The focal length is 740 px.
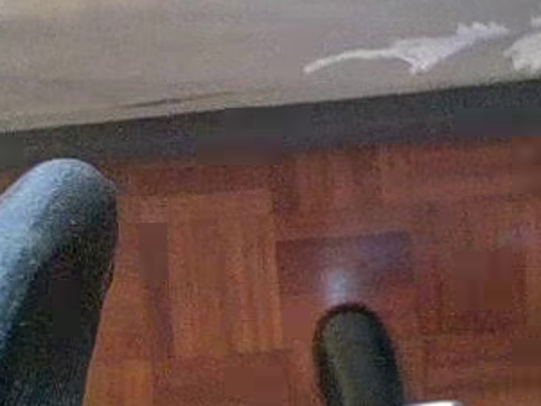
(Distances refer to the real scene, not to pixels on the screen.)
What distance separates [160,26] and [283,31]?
4.3cm

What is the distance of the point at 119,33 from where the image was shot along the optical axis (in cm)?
25.8

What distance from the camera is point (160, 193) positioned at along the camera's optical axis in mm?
724

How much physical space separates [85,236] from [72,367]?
0.052ft

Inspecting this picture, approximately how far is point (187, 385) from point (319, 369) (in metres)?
0.132

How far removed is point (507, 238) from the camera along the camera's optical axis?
708 mm

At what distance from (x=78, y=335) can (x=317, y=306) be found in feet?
2.086

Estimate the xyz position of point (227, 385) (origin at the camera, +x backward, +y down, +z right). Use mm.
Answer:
(-720, 175, -40)

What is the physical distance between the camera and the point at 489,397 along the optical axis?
27.93 inches

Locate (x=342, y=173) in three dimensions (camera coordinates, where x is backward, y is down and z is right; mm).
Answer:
(-707, -29, 70)

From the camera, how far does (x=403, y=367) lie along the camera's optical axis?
28.07 inches

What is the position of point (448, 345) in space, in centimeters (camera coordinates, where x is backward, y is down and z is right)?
(-70.7, 13.7, 17.1)

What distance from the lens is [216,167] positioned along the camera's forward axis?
712 millimetres

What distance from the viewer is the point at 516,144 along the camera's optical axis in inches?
26.71

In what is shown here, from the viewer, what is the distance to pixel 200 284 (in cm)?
72.2

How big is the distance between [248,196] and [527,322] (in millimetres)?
291

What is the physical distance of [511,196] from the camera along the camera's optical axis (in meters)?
0.705
